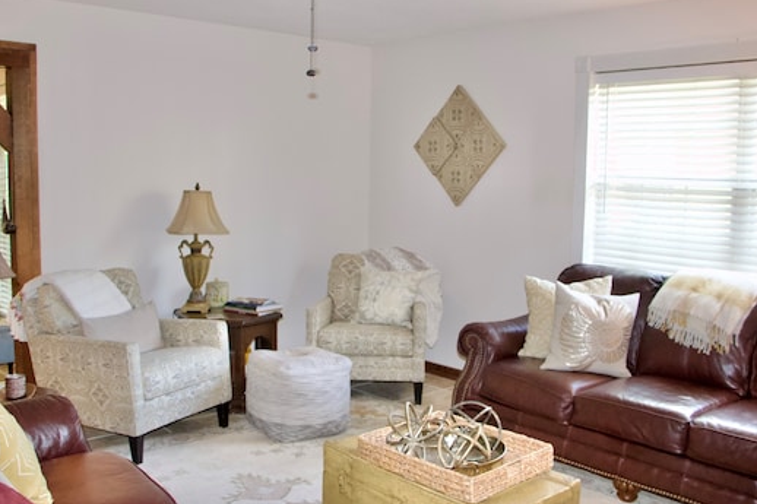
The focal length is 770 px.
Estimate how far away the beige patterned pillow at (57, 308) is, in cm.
398.0
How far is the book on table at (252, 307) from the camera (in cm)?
471.9
